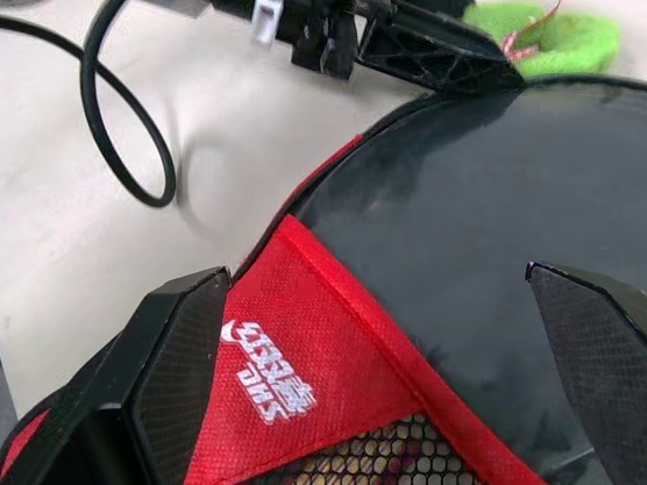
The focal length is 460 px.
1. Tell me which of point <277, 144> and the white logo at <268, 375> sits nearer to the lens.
white logo at <268, 375>
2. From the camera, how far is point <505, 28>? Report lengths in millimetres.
225
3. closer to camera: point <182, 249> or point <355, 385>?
point <355, 385>
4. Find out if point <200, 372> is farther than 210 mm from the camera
No
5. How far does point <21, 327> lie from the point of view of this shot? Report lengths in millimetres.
209
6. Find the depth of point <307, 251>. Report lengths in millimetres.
166
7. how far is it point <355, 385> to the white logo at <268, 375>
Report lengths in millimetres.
26
